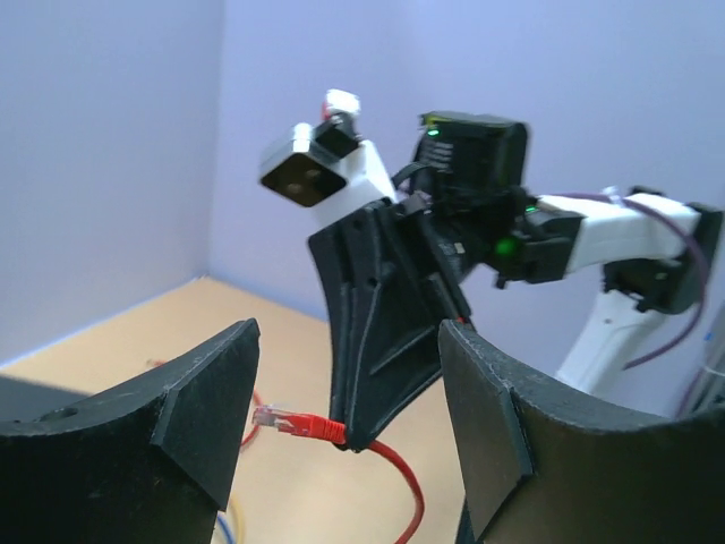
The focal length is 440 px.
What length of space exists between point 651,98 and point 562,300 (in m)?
0.357

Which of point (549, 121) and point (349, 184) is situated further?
point (549, 121)

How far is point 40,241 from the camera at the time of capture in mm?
661

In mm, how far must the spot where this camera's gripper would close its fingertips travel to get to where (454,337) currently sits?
39

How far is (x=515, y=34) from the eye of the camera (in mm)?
712

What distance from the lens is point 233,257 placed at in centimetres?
104.2

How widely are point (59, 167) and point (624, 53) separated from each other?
2.850 feet

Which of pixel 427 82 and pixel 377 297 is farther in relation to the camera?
pixel 427 82

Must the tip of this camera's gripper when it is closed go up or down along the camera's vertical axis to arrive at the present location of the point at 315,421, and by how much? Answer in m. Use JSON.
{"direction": "down", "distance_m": 0.046}

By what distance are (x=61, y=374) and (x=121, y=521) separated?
74.3 centimetres

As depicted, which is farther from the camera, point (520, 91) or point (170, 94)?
point (170, 94)

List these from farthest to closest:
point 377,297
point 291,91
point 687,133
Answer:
point 291,91 > point 687,133 > point 377,297

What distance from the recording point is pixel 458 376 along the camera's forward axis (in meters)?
0.122

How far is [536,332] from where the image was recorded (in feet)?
2.786

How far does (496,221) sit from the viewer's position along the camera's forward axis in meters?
0.315

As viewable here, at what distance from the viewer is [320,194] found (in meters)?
0.271

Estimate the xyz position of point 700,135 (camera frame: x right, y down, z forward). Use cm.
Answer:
(51.2, -21.8, 67.1)

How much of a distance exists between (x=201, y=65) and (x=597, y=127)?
0.722 m

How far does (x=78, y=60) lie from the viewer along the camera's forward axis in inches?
24.56

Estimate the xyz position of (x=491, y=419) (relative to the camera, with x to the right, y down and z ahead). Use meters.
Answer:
(0.025, 0.029, 0.090)

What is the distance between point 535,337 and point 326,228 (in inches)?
27.85

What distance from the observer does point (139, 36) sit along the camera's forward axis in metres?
0.701

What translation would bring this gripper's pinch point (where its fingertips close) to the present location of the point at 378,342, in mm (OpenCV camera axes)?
(13, 17, 79)

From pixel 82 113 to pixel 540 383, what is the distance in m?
0.776

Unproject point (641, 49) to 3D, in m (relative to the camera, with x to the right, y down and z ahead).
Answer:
(0.416, -0.345, 0.662)

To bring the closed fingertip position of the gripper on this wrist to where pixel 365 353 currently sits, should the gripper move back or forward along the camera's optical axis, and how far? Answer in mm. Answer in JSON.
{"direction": "forward", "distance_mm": 72}

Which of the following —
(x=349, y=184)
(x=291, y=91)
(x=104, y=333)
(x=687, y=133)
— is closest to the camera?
(x=349, y=184)
